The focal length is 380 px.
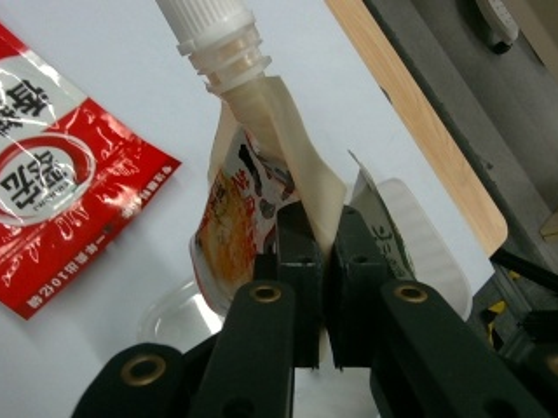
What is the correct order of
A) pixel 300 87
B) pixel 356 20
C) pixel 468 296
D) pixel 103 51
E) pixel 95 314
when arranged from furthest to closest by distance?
1. pixel 356 20
2. pixel 300 87
3. pixel 103 51
4. pixel 468 296
5. pixel 95 314

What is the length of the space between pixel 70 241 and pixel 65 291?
3.8cm

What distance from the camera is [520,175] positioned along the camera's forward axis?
1.496m

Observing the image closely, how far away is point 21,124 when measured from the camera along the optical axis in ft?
0.956

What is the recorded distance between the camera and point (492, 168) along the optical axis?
56.81 inches

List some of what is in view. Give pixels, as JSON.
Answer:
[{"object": "spouted pouch", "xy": [250, 209]}]

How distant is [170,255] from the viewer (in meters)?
0.312

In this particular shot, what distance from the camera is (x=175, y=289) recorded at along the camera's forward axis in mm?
306

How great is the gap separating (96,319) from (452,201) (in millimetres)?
398

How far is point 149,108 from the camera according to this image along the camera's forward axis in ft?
1.119

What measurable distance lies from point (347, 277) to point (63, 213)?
10.47 inches

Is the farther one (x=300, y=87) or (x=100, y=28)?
(x=300, y=87)

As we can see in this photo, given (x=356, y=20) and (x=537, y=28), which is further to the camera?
(x=537, y=28)

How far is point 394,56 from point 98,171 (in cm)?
41.5

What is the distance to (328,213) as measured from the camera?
3.56 inches

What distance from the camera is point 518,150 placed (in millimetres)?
1534

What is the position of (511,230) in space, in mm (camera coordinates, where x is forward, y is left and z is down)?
(1390, -863, 81)

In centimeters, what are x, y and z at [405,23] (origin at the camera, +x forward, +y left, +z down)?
(149.1, -50.2, -73.7)
